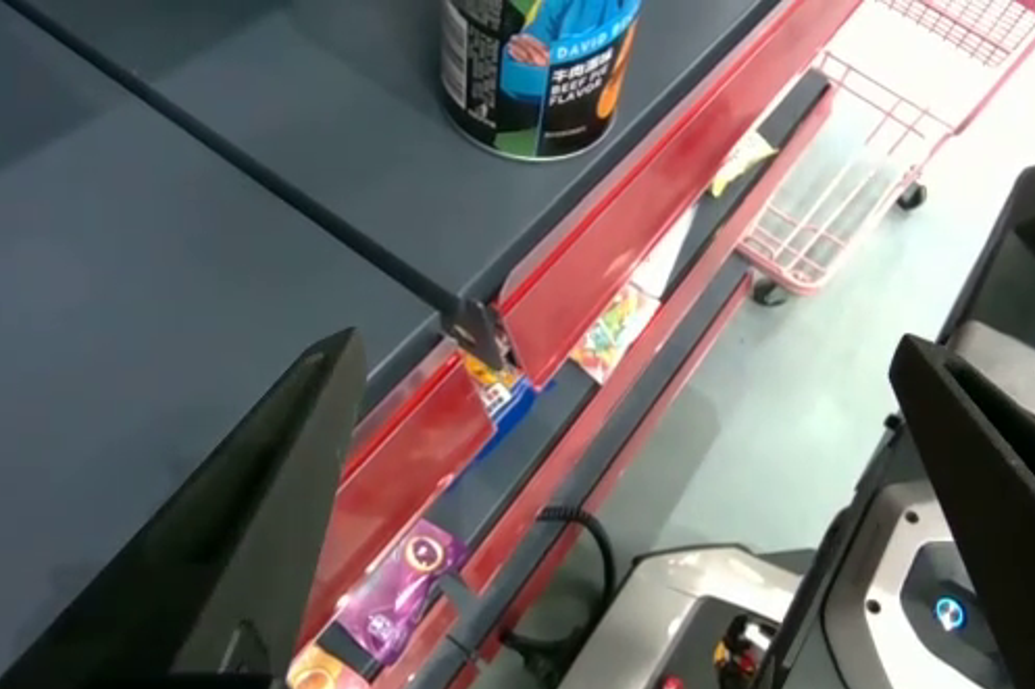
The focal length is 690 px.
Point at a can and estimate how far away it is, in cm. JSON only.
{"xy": [534, 53], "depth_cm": 21.7}
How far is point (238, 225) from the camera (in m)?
0.22
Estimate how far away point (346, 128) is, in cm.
24.2
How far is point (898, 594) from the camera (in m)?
0.36
